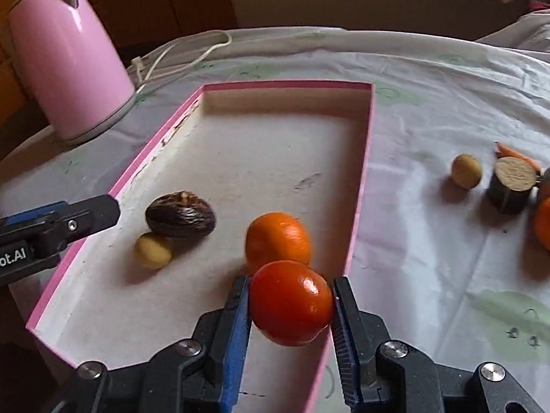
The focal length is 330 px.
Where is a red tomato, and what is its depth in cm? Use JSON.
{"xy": [290, 297], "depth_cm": 10.5}
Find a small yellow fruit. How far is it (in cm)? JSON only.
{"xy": [152, 249], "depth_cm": 20.3}
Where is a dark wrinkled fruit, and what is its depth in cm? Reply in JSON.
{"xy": [179, 214], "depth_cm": 20.6}
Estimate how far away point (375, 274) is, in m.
0.19
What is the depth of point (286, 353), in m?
0.16
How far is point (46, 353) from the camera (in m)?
0.18
